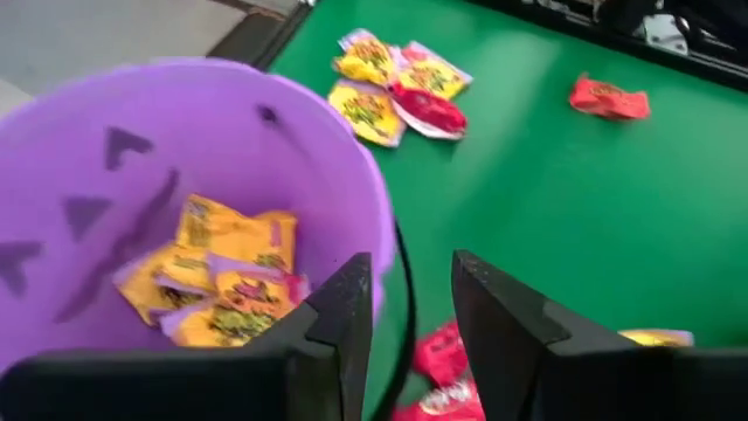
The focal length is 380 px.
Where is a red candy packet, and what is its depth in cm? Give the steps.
Position in the image: (598, 98)
Opposite edges: (572, 89), (650, 113)
Span in the image = sqrt((650 - 572)^2 + (113 - 89)^2) = 82 px
Physical span ≈ 8.3 cm
Depth = focal length * physical span / span in the image = 380 * 8.3 / 82 = 38.5 cm
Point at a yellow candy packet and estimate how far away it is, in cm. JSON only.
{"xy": [362, 103], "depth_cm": 36.3}
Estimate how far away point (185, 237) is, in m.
0.26
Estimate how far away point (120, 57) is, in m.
1.43
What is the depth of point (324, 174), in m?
0.22
